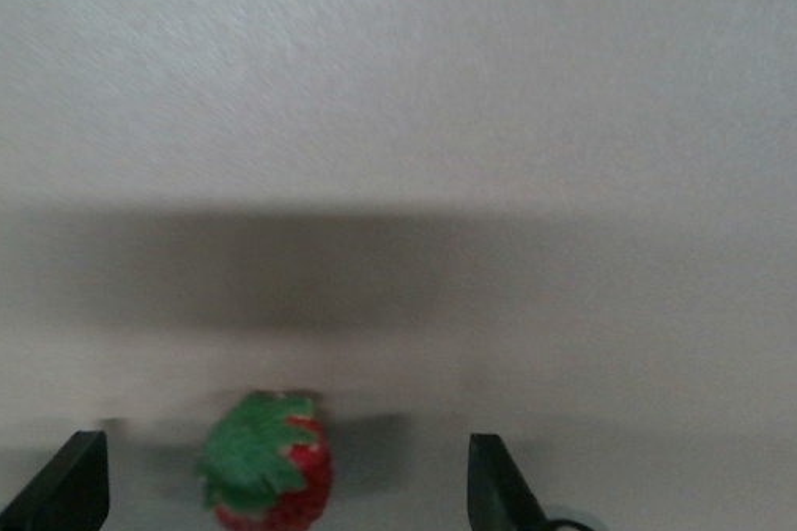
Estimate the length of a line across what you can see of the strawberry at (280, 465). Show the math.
True span ≈ 3.0 cm
Endpoints: (199, 465), (331, 465)
Span in the image = 331 − 199 = 132 px
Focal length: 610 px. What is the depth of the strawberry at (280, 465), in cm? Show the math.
Depth = focal length × true span ÷ span in the image = 610 × 3.0 ÷ 132 = 13.9 cm
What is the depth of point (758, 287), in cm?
15.8
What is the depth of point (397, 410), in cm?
15.5
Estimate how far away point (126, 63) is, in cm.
13.8
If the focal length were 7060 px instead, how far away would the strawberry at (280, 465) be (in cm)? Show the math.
Depth = focal length × true span ÷ span in the image = 7060 × 3.0 ÷ 132 = 160.5 cm
